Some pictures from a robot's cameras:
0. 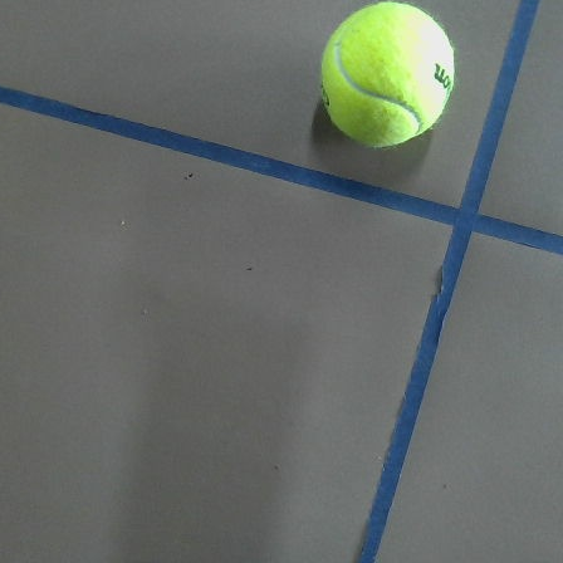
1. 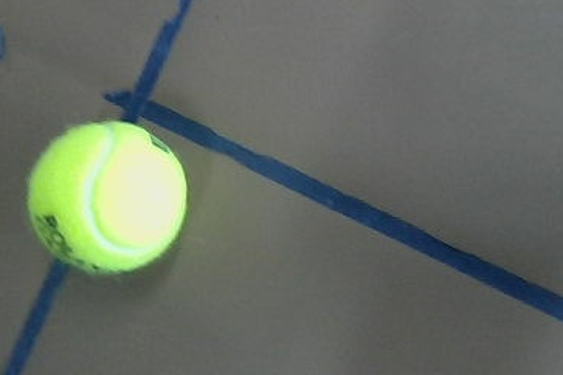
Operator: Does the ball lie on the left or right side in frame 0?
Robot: right
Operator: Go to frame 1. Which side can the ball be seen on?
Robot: left
